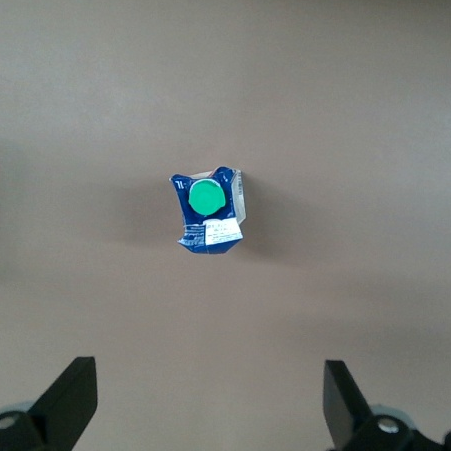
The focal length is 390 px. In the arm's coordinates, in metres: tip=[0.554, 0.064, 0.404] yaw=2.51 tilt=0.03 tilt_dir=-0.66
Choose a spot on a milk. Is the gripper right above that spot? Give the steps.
Milk: pixel (209, 212)
Where the gripper would land: (238, 237)
Gap right in the picture ≈ -0.021 m
Gap up in the picture ≈ 0.052 m
Picture right, in the arm's axes = (cos(yaw), sin(yaw)) = (cos(2.51), sin(2.51)) = (-0.807, 0.590)
Picture up, in the arm's axes = (-sin(yaw), cos(yaw)) = (-0.590, -0.807)
Move = gap right * picture right + gap up * picture up = -0.021 * (-0.807, 0.590) + 0.052 * (-0.590, -0.807) = (-0.014, -0.054) m
Goal = tip + move = (0.554, 0.064) + (-0.014, -0.054) = (0.540, 0.010) m
Length of the move = sqrt((-0.014)^2 + (-0.054)^2) = 0.056 m
Lined up (within 0.02 m)? 0.056 >= 0.02, so no
